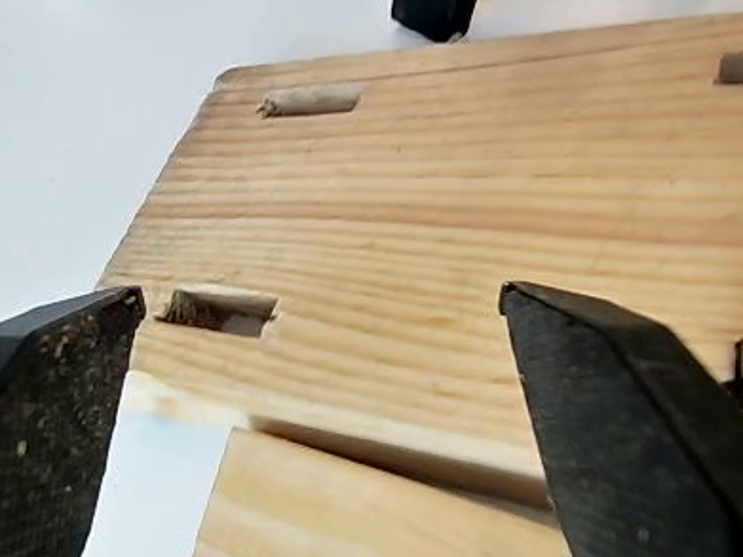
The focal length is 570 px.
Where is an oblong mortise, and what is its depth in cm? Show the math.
Location: (339, 97)
Endpoints: (258, 105), (359, 97)
Span in the image = sqrt((359 - 258)^2 + (105 - 97)^2) = 101 px
Real span: about 4.1 cm
Distance from the camera = focal length * real span / span in the image = 570 * 4.1 / 101 = 23.1 cm
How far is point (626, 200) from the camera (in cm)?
14.6
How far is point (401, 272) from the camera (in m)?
0.156
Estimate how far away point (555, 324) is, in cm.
7.9
